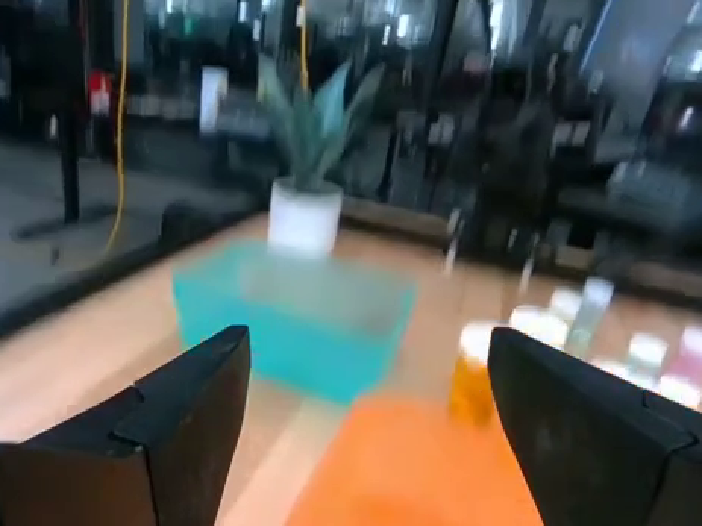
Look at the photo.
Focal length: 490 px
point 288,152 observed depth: 630 mm
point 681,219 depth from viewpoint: 890 mm
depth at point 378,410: 277 mm
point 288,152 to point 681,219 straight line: 715 mm
